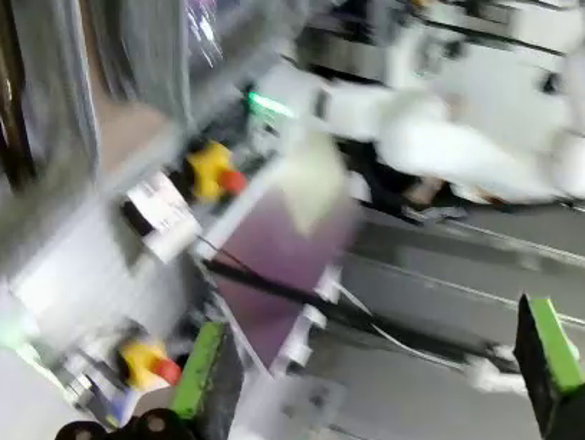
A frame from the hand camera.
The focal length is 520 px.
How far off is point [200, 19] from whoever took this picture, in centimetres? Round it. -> ~56 cm.
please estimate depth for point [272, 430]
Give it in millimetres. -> ~1226 mm.
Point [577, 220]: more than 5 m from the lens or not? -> No.
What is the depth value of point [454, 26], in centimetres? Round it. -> ~246 cm.
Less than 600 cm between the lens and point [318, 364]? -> Yes.
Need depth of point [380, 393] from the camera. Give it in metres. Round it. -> ~3.00 m.
